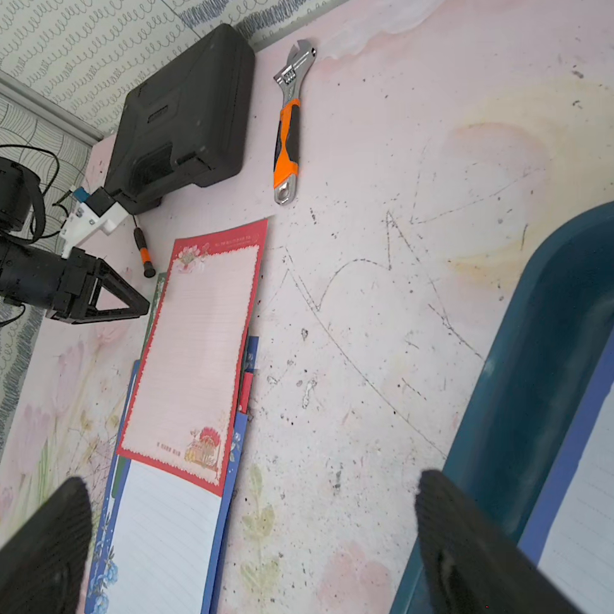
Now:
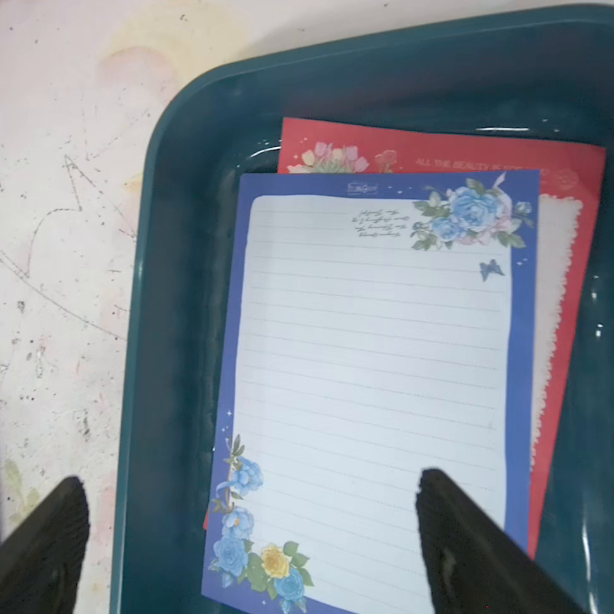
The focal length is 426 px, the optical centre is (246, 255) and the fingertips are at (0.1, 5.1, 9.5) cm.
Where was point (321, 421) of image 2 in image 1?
out of view
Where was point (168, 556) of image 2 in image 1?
out of view
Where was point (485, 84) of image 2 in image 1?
out of view
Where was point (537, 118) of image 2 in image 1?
out of view
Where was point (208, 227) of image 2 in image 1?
[559, 353]
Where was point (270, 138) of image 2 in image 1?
out of view
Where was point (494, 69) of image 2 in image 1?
out of view
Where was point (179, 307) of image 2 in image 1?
[510, 434]
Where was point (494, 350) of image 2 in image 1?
out of view
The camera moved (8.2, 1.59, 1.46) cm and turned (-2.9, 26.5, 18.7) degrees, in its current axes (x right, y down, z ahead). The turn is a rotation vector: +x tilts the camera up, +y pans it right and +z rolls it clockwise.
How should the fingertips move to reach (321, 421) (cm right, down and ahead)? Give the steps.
In image 1: out of view, so can't triangulate
Depth by eye ≈ 24.7 cm
Right of the camera ≈ 4.3 cm
Down from the camera ≈ 9.0 cm
Offset = (right, down, depth) − fingertips = (4.3, 9.0, 24.7) − (0.1, 5.1, 9.5) = (4.2, 3.9, 15.2) cm
Between the fingers? no
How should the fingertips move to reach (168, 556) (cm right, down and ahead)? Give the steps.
In image 1: out of view, so can't triangulate
Depth by eye ≈ 24.2 cm
Right of the camera ≈ -4.4 cm
Down from the camera ≈ 16.0 cm
Offset = (right, down, depth) − fingertips = (-4.4, 16.0, 24.2) − (0.1, 5.1, 9.5) = (-4.5, 10.9, 14.7) cm
Between the fingers? no
